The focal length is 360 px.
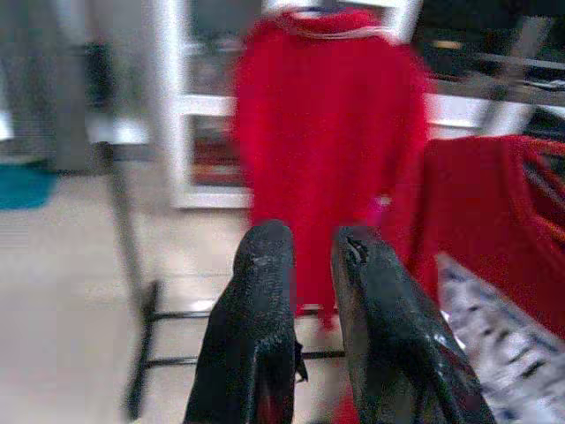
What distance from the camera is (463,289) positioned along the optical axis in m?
0.335

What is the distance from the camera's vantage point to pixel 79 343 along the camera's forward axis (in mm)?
842

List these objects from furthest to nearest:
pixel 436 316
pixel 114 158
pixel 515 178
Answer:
pixel 114 158 > pixel 515 178 > pixel 436 316

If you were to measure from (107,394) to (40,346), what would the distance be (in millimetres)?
209

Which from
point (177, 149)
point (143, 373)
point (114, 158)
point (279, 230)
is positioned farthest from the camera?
point (177, 149)

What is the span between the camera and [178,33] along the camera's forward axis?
92.5 centimetres

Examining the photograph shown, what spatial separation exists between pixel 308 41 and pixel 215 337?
55.0cm

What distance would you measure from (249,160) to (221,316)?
0.625 metres

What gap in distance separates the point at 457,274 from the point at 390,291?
31.1 centimetres

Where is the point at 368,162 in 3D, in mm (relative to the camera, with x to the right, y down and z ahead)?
(130, -77, 560)

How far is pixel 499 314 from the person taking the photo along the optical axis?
1.017ft

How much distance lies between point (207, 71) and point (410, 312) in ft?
3.584

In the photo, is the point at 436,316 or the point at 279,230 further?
the point at 279,230

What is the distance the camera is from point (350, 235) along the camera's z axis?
3.26 inches

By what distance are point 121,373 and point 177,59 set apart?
79.2cm

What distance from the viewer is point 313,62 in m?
0.545

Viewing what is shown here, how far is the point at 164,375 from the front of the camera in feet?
2.695

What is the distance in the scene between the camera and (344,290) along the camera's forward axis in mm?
77

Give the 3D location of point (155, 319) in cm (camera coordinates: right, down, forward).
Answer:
(-33.1, 27.6, 91.4)

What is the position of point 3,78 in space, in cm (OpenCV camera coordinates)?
(-82.6, -39.2, 104.8)

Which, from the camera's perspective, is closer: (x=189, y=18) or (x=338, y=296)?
(x=338, y=296)

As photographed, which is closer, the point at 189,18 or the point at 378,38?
the point at 378,38

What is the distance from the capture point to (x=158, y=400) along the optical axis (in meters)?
0.782
